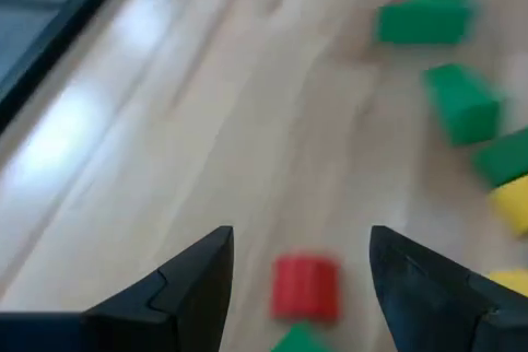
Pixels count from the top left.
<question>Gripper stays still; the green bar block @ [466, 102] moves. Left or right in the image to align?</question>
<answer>left</answer>
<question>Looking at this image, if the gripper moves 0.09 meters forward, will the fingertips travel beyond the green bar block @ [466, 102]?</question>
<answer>no</answer>
